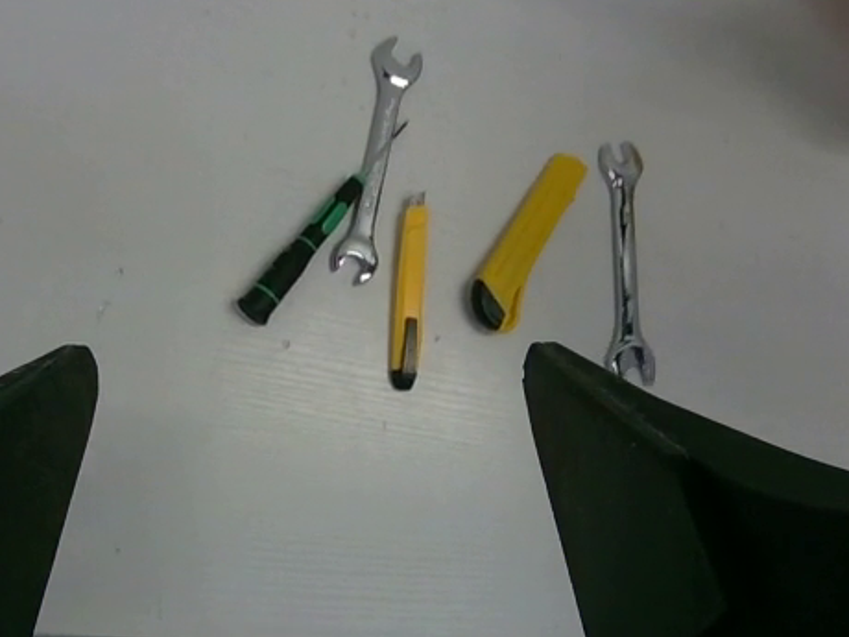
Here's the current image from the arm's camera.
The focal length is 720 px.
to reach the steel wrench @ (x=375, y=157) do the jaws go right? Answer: Yes
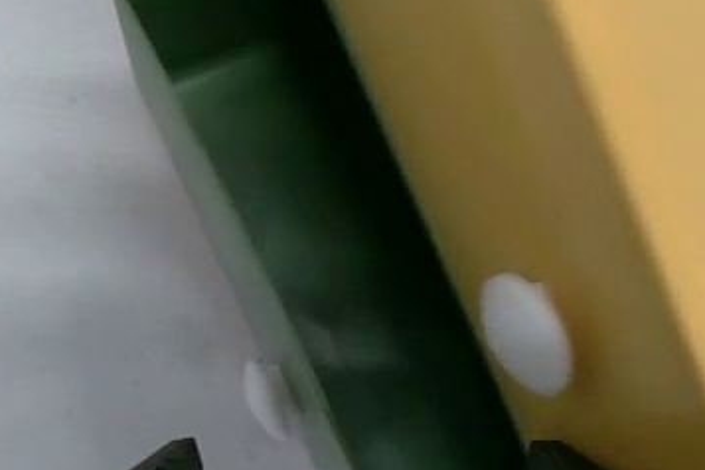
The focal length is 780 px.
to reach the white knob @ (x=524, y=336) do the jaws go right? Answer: Yes
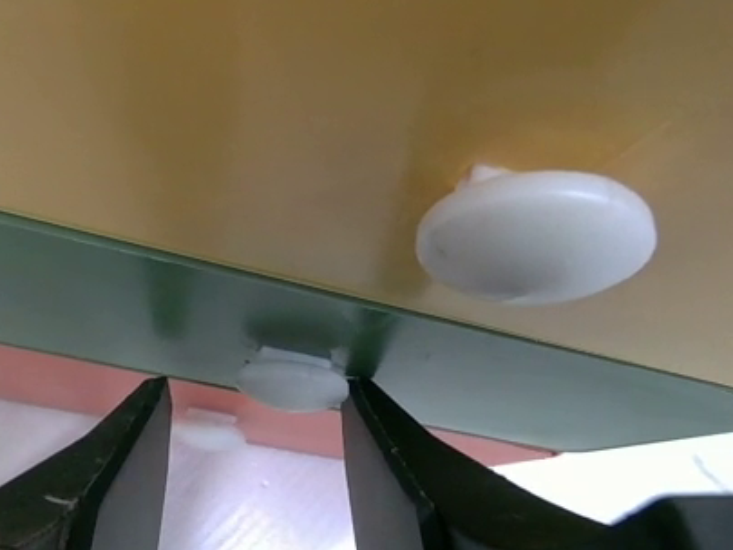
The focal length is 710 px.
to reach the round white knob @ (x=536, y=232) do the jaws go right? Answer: Yes
